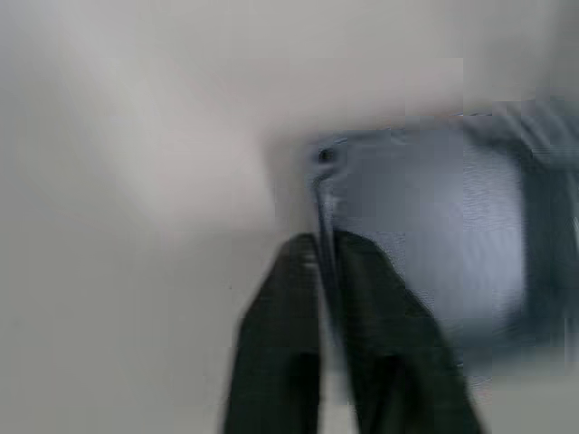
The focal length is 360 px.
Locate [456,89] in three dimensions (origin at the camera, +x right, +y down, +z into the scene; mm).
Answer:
(48, -36, 100)

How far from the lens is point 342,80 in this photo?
3.87 inches

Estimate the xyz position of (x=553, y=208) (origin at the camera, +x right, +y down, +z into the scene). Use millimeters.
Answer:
(75, -2, 100)

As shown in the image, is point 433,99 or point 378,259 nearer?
point 378,259

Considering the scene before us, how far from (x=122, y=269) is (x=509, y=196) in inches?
4.30

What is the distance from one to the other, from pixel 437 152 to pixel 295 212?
4.2 cm

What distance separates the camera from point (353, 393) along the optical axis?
70 millimetres

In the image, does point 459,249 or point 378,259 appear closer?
point 378,259

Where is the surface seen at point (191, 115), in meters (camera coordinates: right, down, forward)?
(-0.027, -0.028, 0.097)

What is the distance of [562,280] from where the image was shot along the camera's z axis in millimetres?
103

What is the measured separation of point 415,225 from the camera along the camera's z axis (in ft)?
0.316

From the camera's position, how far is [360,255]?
7.8cm

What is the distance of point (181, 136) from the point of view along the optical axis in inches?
3.83

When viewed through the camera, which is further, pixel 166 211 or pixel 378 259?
pixel 166 211

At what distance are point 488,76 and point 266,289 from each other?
8.8cm

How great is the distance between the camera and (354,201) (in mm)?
95

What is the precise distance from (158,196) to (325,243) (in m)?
0.047

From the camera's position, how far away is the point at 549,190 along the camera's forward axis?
0.099 m

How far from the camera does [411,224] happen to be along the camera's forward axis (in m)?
0.096

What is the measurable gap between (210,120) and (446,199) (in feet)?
0.223

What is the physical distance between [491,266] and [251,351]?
0.075m
